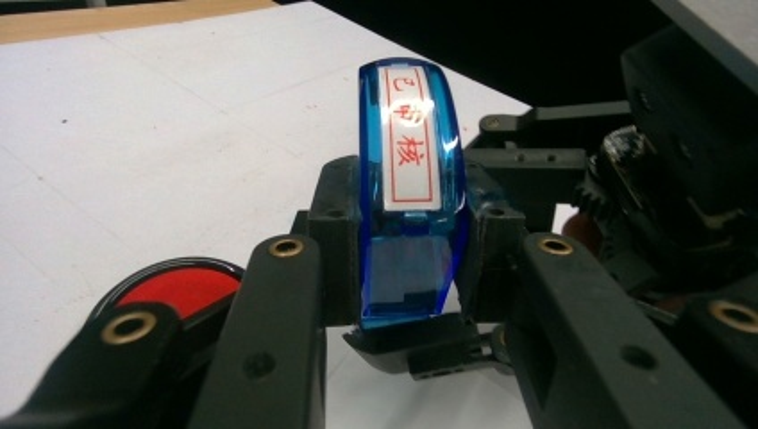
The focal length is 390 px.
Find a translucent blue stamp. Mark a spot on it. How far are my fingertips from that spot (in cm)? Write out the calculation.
Where the fingertips would meet: pixel (396, 198), depth ≈ 10.8 cm
Translucent blue stamp: pixel (413, 220), depth ≈ 8.8 cm
Forward = object depth - fingertip depth = 8.8 - 10.8 = -2.0 cm
Right of the fingertips ≈ 0.3 cm
Down from the fingertips ≈ 0.6 cm
Total distance = √(forward² + right² + down²) = √((-2.0)² + 0.3² + 0.6²) = 2.1 cm
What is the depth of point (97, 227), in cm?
19.0
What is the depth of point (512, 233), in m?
0.08
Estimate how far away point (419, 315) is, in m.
0.12
